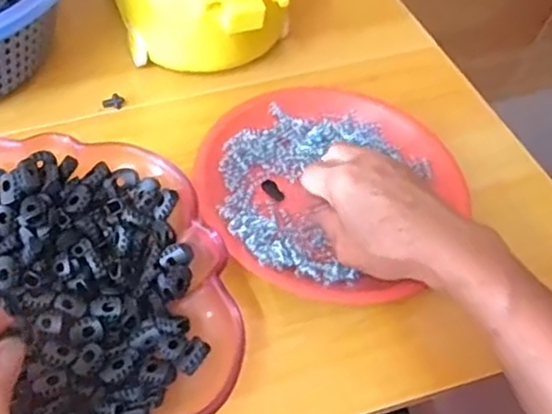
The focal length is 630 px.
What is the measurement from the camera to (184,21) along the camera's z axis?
0.491 m

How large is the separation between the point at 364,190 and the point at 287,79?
0.727ft

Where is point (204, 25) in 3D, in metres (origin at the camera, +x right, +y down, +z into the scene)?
(-0.058, -0.142, 0.495)

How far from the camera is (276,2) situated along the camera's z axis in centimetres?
50.1

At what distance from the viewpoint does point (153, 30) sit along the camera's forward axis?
1.673 feet

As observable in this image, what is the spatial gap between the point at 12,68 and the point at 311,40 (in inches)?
11.02

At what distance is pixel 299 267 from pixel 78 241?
0.495 ft

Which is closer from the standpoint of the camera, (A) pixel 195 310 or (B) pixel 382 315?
(A) pixel 195 310

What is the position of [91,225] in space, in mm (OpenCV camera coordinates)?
(-124, 12, 409)

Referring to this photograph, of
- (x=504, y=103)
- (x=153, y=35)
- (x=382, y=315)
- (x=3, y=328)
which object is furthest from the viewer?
(x=504, y=103)

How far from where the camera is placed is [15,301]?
0.382 metres

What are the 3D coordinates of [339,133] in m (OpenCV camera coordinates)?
(0.047, -0.058, 0.521)

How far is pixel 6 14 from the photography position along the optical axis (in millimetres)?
437

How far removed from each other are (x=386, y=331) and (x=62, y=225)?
0.231 meters

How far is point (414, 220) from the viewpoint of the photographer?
0.391 metres

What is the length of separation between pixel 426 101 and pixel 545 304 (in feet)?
0.846

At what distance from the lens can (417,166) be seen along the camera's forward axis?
1.683 ft

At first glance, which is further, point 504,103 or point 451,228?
point 504,103

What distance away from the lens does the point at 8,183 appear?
0.400 m

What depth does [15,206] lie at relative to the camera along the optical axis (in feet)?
1.305

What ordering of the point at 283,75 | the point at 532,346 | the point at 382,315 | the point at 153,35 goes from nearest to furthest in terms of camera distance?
the point at 532,346 < the point at 382,315 < the point at 153,35 < the point at 283,75

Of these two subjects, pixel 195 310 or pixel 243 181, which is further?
pixel 243 181

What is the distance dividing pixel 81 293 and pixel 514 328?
25.1 centimetres
